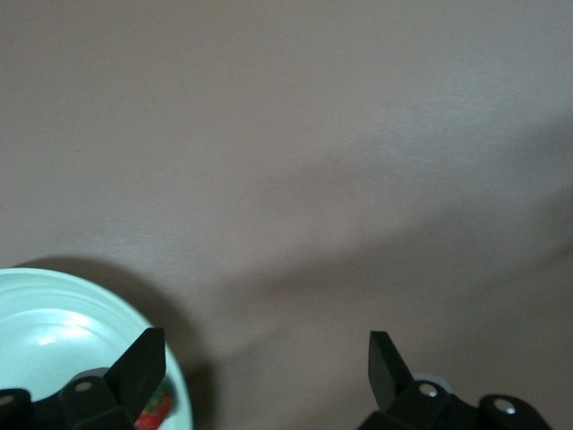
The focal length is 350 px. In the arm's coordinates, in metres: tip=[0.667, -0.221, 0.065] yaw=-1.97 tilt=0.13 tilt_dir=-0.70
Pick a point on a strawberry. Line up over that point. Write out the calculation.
Strawberry: at (156, 408)
Spot straight below the gripper: (270, 316)
Gap right in the picture ≈ -0.067 m
Gap up in the picture ≈ -0.047 m
Picture right, in the arm's axes = (cos(yaw), sin(yaw)) = (cos(-1.97), sin(-1.97)) = (-0.389, -0.921)
Picture up, in the arm's axes = (-sin(yaw), cos(yaw)) = (0.921, -0.389)
Move = gap right × picture right + gap up × picture up = -0.067 × (-0.389, -0.921) + (-0.047) × (0.921, -0.389) = (-0.017, 0.080) m
Target = tip + move = (0.667, -0.221) + (-0.017, 0.080) = (0.650, -0.141) m
Distance to move = √((-0.017)² + 0.080²) = 0.082 m
Already lined up (within 0.02 m)? 0.082 ≥ 0.02, so no
